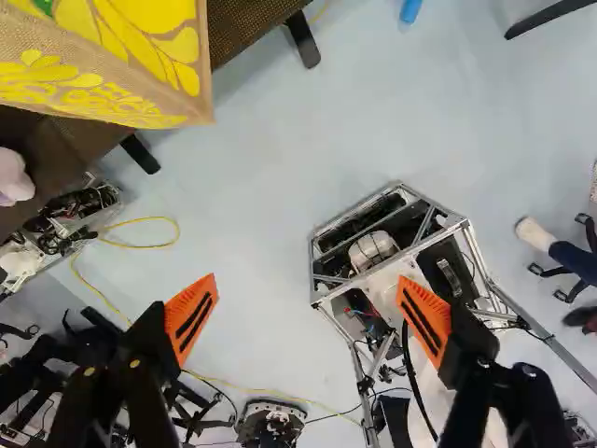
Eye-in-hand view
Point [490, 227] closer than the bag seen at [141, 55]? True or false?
False
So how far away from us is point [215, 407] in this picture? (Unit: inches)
80.0 inches
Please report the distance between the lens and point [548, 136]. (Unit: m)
1.059 meters
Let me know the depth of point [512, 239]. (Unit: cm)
130.0 centimeters
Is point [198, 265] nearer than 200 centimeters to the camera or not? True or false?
True
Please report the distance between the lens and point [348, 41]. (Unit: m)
0.904 meters
